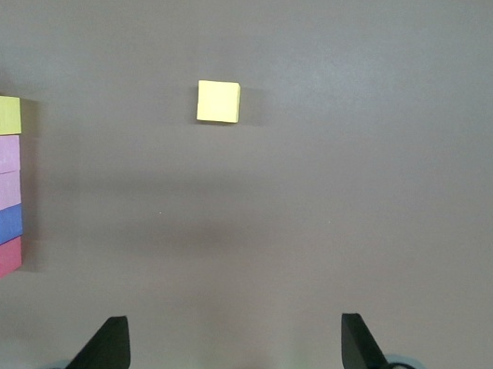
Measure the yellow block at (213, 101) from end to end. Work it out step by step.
Actual size ≈ 6.2 cm
Opposite edges: (198, 100), (238, 103)
Size in the image = √((238 − 198)² + (103 − 100)²) = 40 px
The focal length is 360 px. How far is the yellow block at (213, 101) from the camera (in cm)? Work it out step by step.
Distance from the camera = focal length × actual size / size in the image = 360 × 6.2 / 40 = 55.8 cm
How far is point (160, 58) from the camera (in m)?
0.604
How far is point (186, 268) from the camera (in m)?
0.677
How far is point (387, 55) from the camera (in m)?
0.598
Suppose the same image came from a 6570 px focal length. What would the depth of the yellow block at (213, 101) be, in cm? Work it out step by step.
Distance from the camera = focal length × actual size / size in the image = 6570 × 6.2 / 40 = 1018.4 cm
